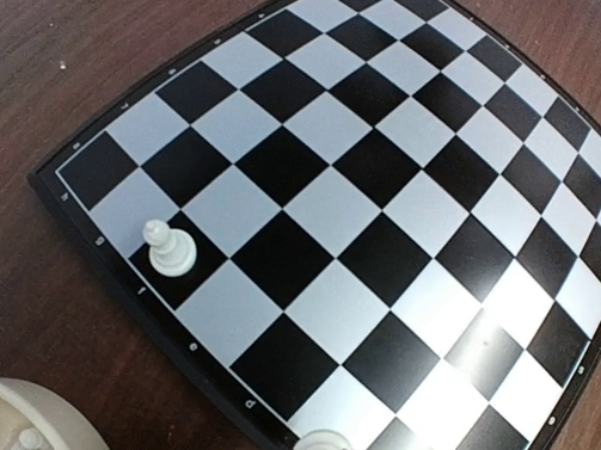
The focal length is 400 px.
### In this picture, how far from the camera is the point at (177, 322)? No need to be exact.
It's roughly 15 centimetres from the lens.

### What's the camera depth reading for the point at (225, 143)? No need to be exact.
Roughly 18 centimetres.

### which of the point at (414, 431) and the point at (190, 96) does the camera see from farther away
My answer is the point at (190, 96).

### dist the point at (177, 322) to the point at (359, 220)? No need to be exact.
Looks like 9 centimetres.

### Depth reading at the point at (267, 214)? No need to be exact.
Depth: 17 centimetres.

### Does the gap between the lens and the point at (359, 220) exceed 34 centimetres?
no

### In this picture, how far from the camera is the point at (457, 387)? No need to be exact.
15 centimetres, roughly.

